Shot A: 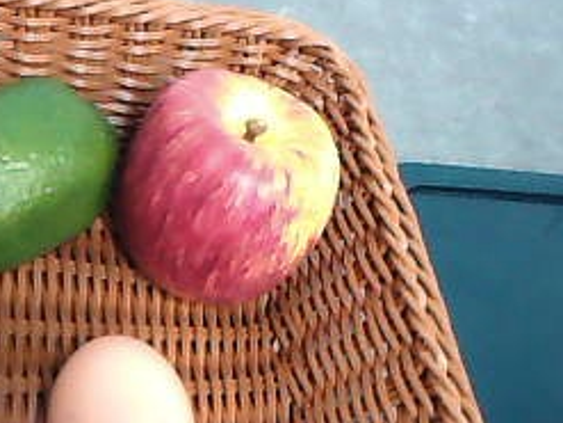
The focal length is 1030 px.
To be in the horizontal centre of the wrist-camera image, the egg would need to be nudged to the right.
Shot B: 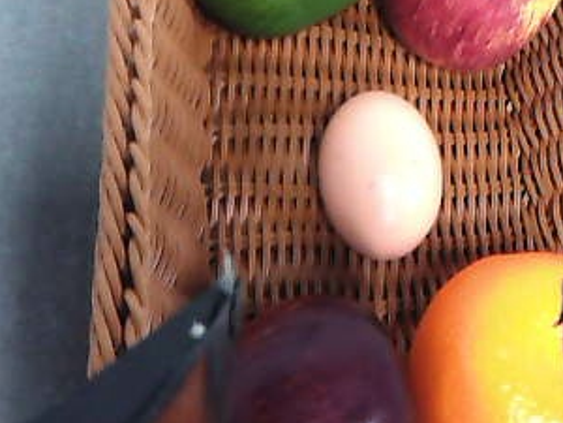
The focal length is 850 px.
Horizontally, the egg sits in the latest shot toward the right.
